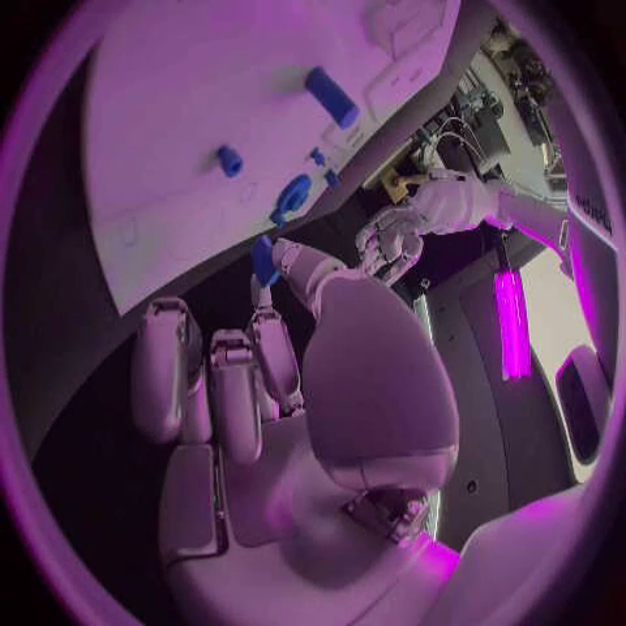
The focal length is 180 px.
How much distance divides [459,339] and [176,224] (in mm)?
2154

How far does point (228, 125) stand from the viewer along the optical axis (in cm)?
7.5

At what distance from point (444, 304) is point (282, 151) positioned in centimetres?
253.7

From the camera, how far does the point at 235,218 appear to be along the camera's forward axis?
0.188 m

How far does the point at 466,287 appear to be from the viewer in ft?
5.554

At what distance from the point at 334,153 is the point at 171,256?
0.256m

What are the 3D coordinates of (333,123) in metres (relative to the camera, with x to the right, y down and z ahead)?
(0.029, -0.176, 0.158)

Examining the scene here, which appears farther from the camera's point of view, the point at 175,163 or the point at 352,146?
the point at 352,146

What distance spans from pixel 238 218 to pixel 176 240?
0.270ft

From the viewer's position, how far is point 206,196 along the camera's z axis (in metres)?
0.121

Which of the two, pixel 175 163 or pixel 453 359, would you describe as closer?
pixel 175 163

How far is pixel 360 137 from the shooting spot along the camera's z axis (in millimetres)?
231

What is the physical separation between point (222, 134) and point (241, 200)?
9.5cm

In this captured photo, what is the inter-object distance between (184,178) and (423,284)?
3044 millimetres

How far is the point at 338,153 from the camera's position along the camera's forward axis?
0.797ft

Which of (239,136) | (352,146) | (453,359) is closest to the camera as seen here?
(239,136)

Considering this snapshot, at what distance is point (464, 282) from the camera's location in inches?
69.43

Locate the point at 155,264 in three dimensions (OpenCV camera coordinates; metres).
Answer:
(-0.142, -0.036, 0.125)

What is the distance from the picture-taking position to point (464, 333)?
1.405m

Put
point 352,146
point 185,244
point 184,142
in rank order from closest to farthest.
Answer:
1. point 184,142
2. point 185,244
3. point 352,146

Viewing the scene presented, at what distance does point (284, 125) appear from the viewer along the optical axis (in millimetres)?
113

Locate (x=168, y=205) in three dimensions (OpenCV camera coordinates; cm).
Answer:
(-9.9, -6.1, 9.3)

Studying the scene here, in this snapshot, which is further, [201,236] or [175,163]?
[201,236]
